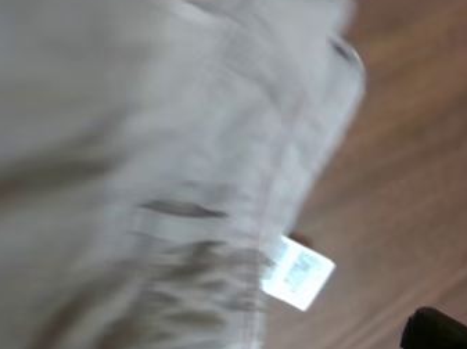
Q: Relative to the gripper, is the small white label on the left? Write 1 for yes and 0 for no.
A: 0
Q: Camera-to-small white label range? Tell me briefly.
A: Maybe 0.278 m.
